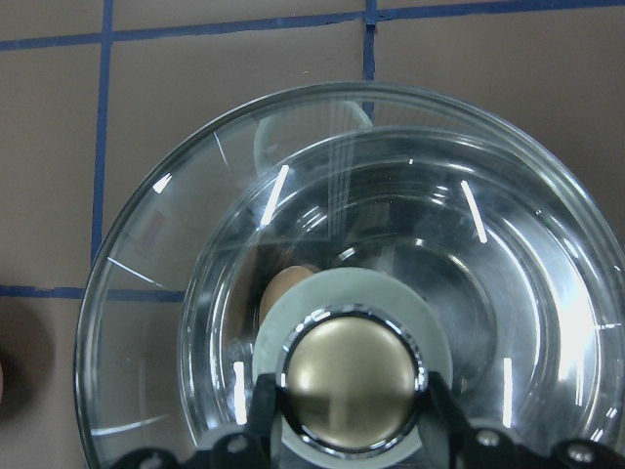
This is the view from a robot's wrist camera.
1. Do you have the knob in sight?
Yes
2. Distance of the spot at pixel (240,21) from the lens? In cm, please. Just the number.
39.0
